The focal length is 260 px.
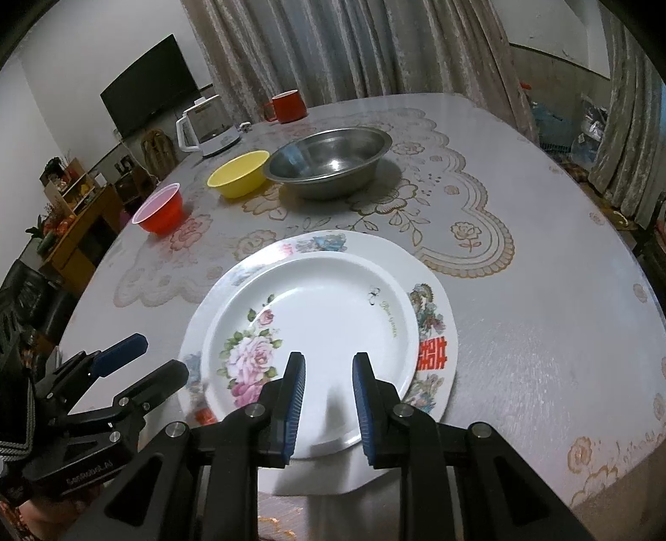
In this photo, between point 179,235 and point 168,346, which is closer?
point 168,346

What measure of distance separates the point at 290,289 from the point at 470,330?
150 millimetres

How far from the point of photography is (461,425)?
5.37 inches

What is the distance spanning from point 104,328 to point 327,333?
371 mm

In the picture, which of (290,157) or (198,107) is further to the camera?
(198,107)

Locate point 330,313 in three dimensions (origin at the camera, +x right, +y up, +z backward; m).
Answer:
(-0.002, -0.033, -0.200)

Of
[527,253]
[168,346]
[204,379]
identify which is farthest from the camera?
[168,346]

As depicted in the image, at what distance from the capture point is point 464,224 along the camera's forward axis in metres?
0.253

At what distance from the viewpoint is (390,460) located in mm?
61

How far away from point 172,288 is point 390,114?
587mm

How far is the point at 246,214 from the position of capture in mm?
365

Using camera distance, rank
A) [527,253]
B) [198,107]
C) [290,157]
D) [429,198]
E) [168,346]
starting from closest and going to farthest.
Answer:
1. [527,253]
2. [168,346]
3. [429,198]
4. [290,157]
5. [198,107]

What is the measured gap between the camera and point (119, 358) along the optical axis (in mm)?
152

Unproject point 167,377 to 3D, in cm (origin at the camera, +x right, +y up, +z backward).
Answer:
(-9.9, -6.3, -12.5)

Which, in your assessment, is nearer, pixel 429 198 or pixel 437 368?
pixel 437 368

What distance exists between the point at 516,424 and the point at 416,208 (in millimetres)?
240

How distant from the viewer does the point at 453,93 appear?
640 millimetres

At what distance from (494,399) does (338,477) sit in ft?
0.385

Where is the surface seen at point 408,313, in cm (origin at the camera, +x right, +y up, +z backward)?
(4.7, -2.7, -16.0)

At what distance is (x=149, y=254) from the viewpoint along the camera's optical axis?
0.380 metres

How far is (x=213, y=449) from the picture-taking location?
56 mm

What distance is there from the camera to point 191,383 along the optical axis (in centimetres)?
16.0

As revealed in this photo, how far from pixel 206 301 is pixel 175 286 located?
0.439 ft
